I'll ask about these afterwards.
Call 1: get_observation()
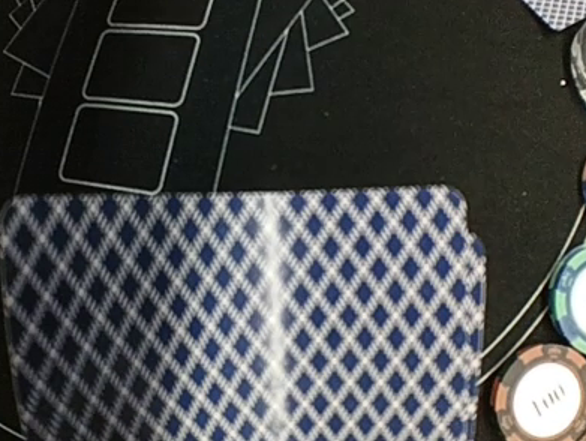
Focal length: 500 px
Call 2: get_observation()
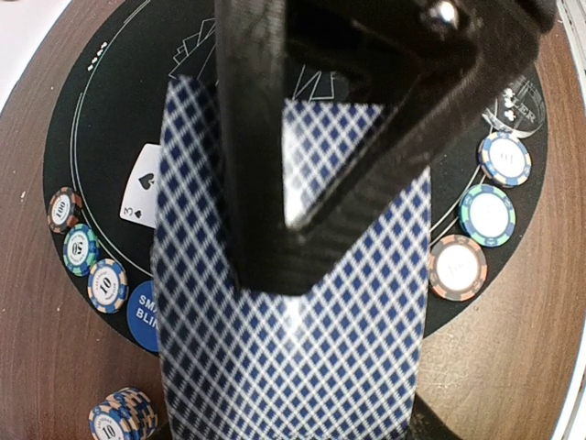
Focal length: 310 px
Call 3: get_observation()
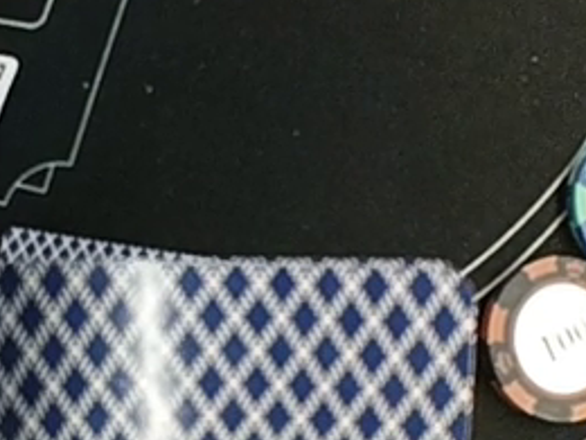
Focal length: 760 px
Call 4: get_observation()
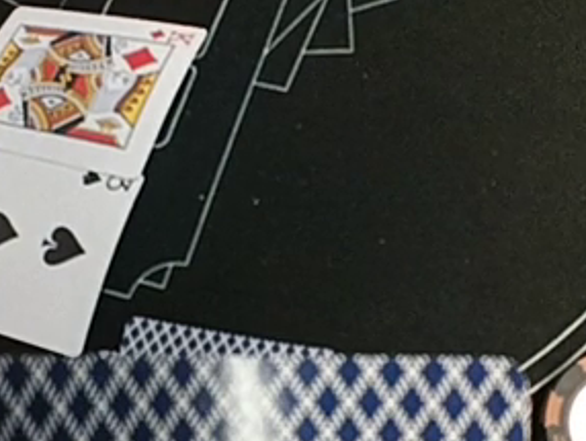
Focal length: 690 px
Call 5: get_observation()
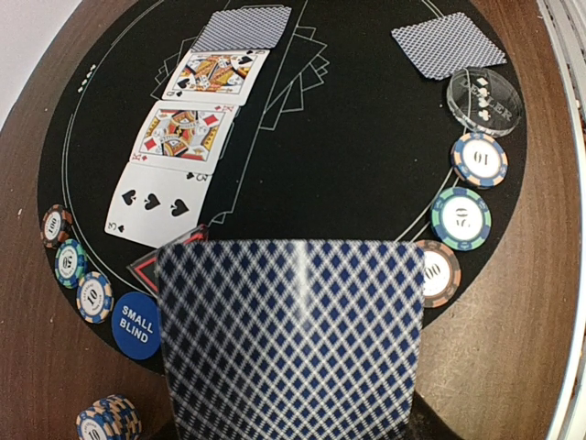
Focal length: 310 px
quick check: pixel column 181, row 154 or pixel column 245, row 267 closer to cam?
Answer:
Pixel column 245, row 267 is nearer.
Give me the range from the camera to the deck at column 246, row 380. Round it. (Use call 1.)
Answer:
The depth is 2 inches.
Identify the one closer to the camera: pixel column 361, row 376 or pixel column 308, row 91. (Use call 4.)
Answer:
Pixel column 361, row 376, by the look of it.
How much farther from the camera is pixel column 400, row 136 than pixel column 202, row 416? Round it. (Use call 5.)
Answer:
Estimated 5 inches.
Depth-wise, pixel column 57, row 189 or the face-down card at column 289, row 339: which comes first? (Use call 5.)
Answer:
That would be the face-down card at column 289, row 339.
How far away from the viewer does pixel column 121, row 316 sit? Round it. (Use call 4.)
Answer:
8 inches from the camera.
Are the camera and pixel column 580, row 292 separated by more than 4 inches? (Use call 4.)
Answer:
yes
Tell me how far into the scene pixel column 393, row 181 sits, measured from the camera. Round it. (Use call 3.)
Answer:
It's roughly 7 inches from the lens.
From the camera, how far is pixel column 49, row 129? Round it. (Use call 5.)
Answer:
Roughly 10 inches from the viewpoint.
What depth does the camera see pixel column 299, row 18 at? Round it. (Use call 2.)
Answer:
Pixel column 299, row 18 sits about 3 inches away.
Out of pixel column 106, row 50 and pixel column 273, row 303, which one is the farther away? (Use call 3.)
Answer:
Pixel column 106, row 50 lies farther out.
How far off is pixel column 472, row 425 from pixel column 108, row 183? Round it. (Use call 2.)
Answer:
It comes to 13 inches.
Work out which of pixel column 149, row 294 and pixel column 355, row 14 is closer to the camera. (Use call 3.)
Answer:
Looks like pixel column 149, row 294.
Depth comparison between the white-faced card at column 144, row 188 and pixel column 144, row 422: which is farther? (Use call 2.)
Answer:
The white-faced card at column 144, row 188 is deeper.
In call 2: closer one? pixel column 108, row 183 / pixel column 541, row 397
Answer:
Closer: pixel column 541, row 397
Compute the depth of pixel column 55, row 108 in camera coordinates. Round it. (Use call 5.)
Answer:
11 inches or so.
